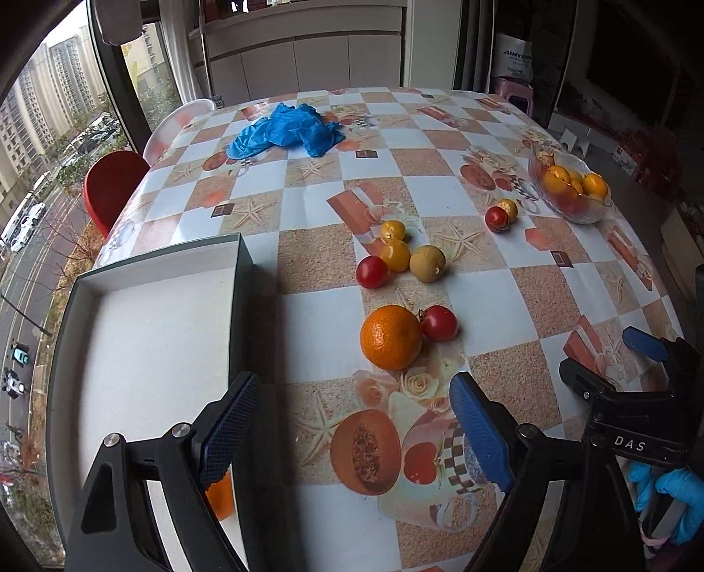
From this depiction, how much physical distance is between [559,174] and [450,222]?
151mm

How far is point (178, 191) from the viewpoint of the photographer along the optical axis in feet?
0.920

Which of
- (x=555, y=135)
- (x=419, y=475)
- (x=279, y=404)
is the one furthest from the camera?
(x=555, y=135)

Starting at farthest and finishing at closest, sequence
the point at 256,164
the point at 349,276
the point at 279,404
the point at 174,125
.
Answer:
the point at 174,125 → the point at 256,164 → the point at 349,276 → the point at 279,404

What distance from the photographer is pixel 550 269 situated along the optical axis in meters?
0.204

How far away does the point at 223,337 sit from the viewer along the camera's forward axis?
0.578ft

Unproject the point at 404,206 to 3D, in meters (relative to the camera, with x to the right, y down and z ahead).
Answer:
(0.046, -0.089, 0.242)

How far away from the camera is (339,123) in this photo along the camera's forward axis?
0.341m

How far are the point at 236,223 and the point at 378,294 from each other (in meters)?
0.156

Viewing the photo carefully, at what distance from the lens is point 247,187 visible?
0.881ft

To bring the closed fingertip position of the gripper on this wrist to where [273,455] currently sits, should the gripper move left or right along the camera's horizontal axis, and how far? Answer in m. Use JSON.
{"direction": "left", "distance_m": 0.049}

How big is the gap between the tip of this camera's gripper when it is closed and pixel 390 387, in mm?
42

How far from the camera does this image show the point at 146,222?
0.826 feet

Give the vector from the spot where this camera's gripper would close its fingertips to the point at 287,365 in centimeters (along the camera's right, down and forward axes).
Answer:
(-4.3, 0.7, 3.9)

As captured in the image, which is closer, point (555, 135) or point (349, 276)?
point (349, 276)

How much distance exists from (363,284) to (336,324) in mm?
33

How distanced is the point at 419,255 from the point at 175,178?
1.161 feet

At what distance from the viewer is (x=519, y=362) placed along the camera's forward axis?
6.43 inches

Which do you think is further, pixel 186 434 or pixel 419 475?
pixel 419 475

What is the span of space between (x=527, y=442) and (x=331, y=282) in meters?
0.166

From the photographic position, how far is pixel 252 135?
0.311 m

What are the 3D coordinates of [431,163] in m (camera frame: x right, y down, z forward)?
(0.091, -0.163, 0.283)

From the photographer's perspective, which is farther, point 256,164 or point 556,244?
point 256,164

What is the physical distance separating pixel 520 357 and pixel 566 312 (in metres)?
0.072

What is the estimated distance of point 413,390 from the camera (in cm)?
15.9

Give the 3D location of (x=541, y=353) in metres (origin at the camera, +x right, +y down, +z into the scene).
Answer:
(0.138, 0.039, 0.165)

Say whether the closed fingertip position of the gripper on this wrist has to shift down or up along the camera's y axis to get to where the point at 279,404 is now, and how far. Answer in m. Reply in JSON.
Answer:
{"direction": "down", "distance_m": 0.030}
